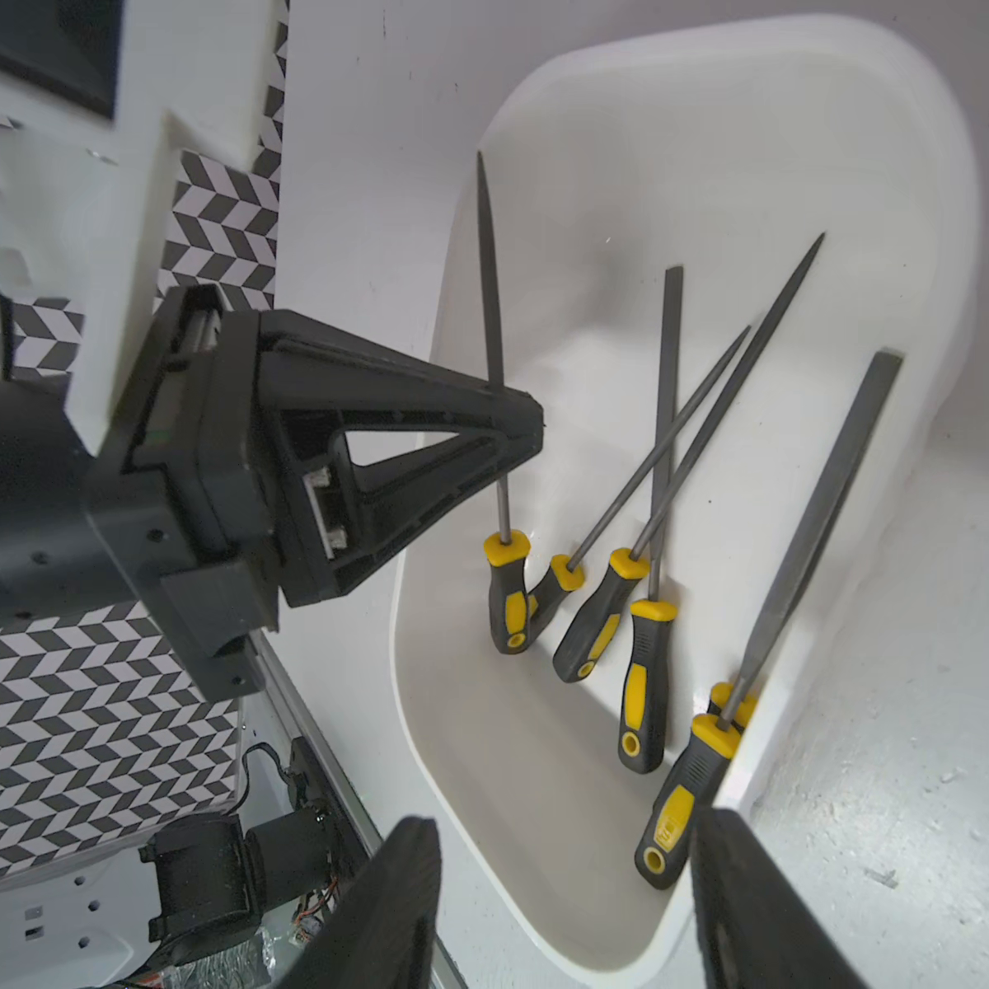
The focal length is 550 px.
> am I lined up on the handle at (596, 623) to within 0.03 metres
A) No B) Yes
A)
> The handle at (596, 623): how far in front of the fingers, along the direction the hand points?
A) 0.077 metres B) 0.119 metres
B)
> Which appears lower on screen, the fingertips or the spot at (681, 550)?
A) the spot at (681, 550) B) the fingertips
B)
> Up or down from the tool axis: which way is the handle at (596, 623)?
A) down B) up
A)
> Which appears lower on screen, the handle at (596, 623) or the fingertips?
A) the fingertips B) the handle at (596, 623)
A)
